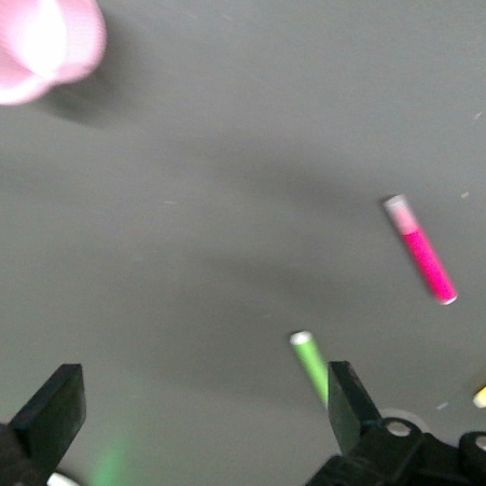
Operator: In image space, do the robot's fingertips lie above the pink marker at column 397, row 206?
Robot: No.
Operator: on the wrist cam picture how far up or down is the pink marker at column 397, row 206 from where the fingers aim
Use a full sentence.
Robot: To line the gripper up with the pink marker at column 397, row 206 in its own frame, it must move 66 mm up.
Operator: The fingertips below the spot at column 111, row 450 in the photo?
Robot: No.
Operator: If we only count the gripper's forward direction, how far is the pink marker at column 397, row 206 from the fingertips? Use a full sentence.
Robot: Moving straight along its axis, the tool tip reaches the level of the pink marker at column 397, row 206 after 233 mm.
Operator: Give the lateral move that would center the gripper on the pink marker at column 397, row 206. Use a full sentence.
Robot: The TCP must translate sideways to align with the pink marker at column 397, row 206, by 163 mm to the right.
